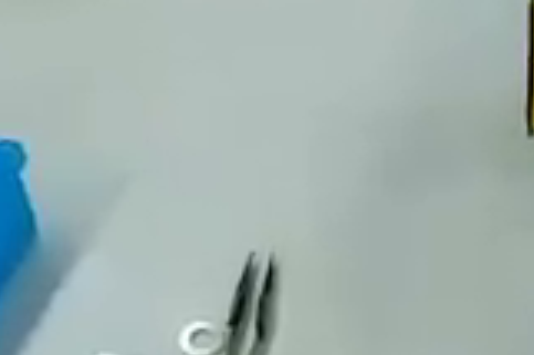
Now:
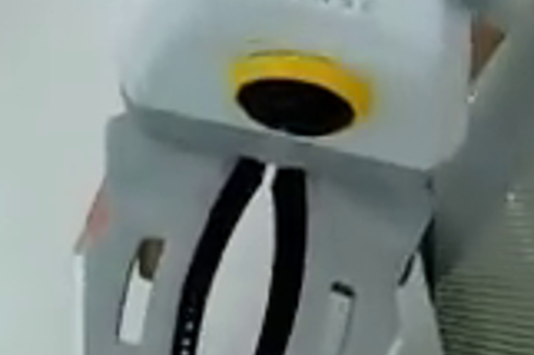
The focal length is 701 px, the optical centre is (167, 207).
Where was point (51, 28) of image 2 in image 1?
out of view
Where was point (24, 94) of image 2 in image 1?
out of view
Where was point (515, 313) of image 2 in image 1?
out of view
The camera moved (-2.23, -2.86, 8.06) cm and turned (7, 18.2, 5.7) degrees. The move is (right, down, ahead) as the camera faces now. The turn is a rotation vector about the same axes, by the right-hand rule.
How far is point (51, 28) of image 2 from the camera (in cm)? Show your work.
Match in image 1: out of view, so can't triangulate
Depth ≈ 55.5 cm
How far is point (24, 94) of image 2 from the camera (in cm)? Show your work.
Match in image 1: out of view, so can't triangulate
Depth ≈ 46.2 cm
